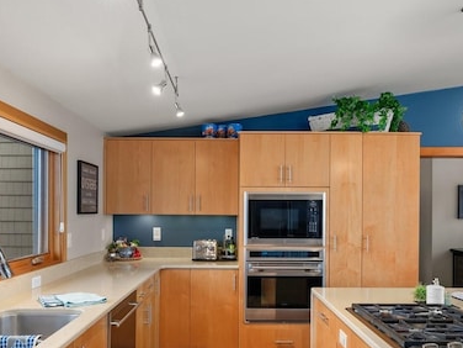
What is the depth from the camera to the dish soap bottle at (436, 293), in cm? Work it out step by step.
Edge pixels: (435, 277), (435, 305)
Physical size parallel to the image plane: about 14.9 cm
Apparent size = 305 - 277 = 28 px
Focal length: about 400 px
Distance from the camera = focal length * physical size / apparent size = 400 * 14.9 / 28 = 212.9 cm
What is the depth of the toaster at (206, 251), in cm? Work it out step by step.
Edge pixels: (192, 250), (218, 250)
Physical size parallel to the image plane: about 27.4 cm
Apparent size = 218 - 192 = 26 px
Distance from the camera = focal length * physical size / apparent size = 400 * 27.4 / 26 = 421.5 cm
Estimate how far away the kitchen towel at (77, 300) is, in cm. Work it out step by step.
Edge pixels: (38, 299), (107, 299)
Physical size parallel to the image plane: about 37.1 cm
Apparent size = 107 - 38 = 69 px
Distance from the camera = focal length * physical size / apparent size = 400 * 37.1 / 69 = 215.1 cm
